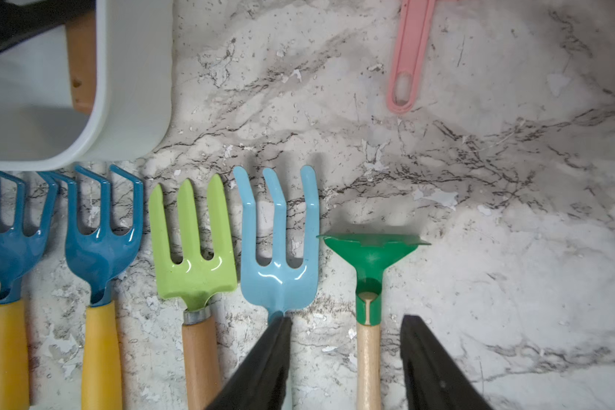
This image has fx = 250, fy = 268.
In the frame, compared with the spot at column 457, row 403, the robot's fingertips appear higher.
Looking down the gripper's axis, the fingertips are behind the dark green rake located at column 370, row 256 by 8cm.
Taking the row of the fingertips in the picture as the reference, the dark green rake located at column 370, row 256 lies above it.
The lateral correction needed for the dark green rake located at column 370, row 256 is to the right.
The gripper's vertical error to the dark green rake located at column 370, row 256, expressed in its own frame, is 3cm down.
